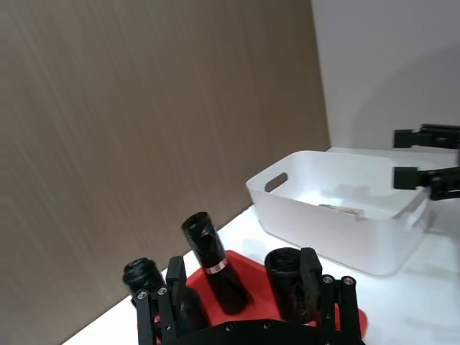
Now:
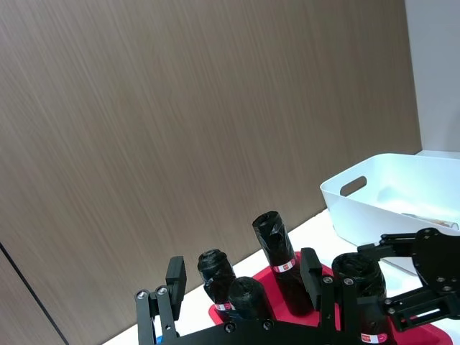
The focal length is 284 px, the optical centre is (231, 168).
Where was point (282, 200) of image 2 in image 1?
[210, 200]
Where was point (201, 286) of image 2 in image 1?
[127, 299]
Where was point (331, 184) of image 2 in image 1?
[256, 181]
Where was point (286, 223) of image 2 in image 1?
[215, 222]
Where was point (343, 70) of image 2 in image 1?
[263, 72]
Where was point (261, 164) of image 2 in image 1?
[187, 164]
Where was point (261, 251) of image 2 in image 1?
[190, 254]
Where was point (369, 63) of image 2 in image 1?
[286, 66]
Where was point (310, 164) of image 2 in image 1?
[235, 162]
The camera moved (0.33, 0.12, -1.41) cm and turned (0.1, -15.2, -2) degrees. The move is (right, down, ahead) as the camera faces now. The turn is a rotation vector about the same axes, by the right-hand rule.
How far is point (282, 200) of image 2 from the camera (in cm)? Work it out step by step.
Same point in image 1: (210, 200)
Lens distortion: small
Without the rotation = (210, 200) rotated by (-0.1, 15.2, 2) degrees = (285, 202)
Shift in x = 285 - 282 = 3 px, too small to triangulate
Depth by eye: about 64.7 cm
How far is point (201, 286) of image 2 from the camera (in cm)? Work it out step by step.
Same point in image 1: (127, 299)
Lens distortion: small
Without the rotation = (127, 299) rotated by (-0.1, 15.2, 2) degrees = (202, 290)
Shift in y = 290 - 286 = 4 px, too small to triangulate
Depth by eye: about 58.1 cm
